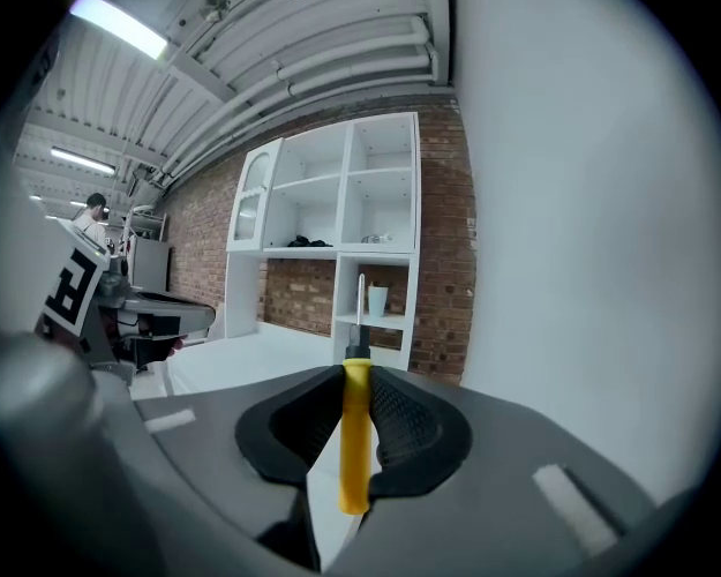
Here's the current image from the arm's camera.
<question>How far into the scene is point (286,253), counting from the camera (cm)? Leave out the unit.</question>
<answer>78.8</answer>
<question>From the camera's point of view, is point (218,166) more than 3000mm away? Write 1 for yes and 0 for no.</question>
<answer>0</answer>
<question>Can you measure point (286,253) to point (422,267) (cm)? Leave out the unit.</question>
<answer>68.1</answer>
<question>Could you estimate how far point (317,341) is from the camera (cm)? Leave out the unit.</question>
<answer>93.6</answer>
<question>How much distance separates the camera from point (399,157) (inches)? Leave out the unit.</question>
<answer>31.7</answer>
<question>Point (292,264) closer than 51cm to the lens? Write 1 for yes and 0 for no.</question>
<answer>0</answer>
